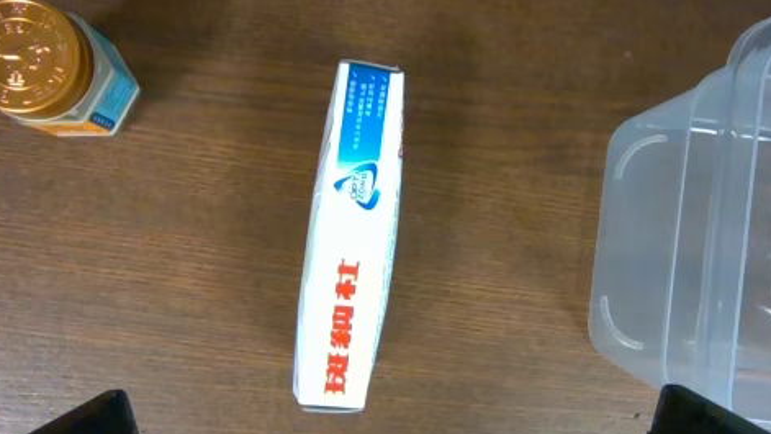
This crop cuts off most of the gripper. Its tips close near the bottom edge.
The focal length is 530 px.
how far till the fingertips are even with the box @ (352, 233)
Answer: 9.6 centimetres
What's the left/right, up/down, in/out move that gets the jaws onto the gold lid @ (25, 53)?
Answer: Left 12.2 centimetres, then up 4.8 centimetres, then forward 11.0 centimetres
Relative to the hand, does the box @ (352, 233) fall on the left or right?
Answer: Left
